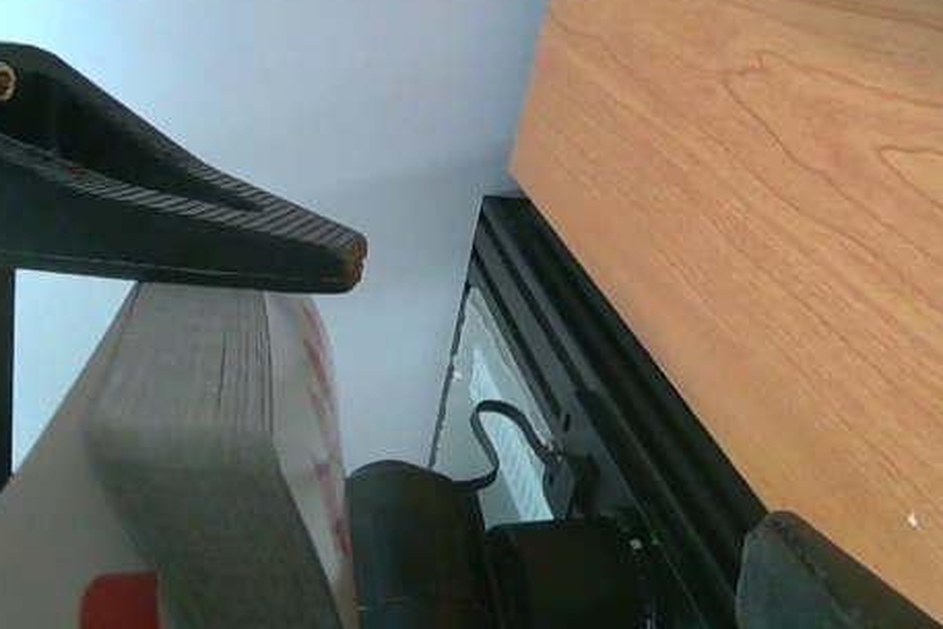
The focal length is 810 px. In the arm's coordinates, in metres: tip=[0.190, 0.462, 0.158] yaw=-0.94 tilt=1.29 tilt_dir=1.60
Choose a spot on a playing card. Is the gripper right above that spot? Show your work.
Playing card: at (60, 621)
Spot straight below the gripper: right of the picture
Gap right in the picture ≈ 0.033 m (as if seen from straight overhead; perspective puts the point's pixel left of the landing spot)
Gap up in the picture ≈ 0.004 m
Picture right, in the arm's axes = (cos(yaw), sin(yaw)) = (cos(-0.94), sin(-0.94)) = (0.590, -0.808)
Picture up, in the arm's axes = (-sin(yaw), cos(yaw)) = (0.808, 0.590)
Move = gap right × picture right + gap up × picture up = 0.033 × (0.590, -0.808) + 0.004 × (0.808, 0.590) = (0.023, -0.024) m
Goal = tip + move = (0.190, 0.462) + (0.023, -0.024) = (0.213, 0.438) m
Distance to move = √(0.023² + (-0.024)²) = 0.033 m
Lined up (within 0.02 m)? 0.033 ≥ 0.02, so no
